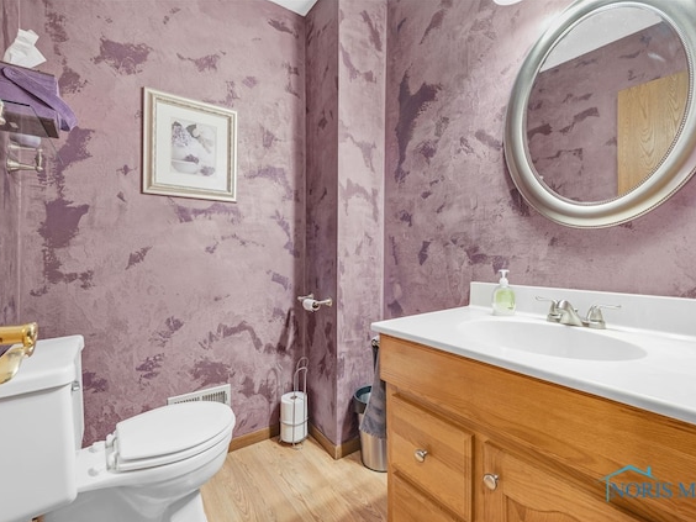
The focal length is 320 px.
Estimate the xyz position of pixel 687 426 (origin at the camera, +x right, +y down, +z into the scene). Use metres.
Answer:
(0.50, 0.24, 0.48)

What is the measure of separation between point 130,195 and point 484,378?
1626 mm

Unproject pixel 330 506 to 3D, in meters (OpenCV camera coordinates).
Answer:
(-0.08, 1.06, 1.39)

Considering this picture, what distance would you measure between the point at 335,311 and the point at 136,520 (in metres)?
1.10

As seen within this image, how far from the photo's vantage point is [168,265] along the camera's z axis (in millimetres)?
1584

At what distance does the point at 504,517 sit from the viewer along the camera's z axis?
705mm

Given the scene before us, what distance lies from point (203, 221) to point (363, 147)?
941mm

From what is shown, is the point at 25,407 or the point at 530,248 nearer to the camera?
the point at 25,407

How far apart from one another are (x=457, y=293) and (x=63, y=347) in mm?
1535

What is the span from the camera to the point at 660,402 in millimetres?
496

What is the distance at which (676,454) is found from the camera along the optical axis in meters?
0.49

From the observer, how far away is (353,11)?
1.70m

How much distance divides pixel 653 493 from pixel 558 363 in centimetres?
22

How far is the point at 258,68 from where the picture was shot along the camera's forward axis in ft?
5.99

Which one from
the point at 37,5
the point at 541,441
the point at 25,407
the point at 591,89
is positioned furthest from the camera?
the point at 37,5

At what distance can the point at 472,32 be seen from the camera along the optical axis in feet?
4.63

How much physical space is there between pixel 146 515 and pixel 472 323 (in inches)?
51.4

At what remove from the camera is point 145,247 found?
1527 millimetres

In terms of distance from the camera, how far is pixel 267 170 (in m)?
1.86

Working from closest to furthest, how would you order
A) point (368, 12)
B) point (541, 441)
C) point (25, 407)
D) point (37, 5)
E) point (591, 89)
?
point (541, 441), point (25, 407), point (591, 89), point (37, 5), point (368, 12)

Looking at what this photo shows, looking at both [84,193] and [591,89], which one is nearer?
[591,89]

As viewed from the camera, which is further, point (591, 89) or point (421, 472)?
point (591, 89)

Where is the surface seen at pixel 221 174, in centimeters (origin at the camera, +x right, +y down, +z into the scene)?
(-67, -46, 170)
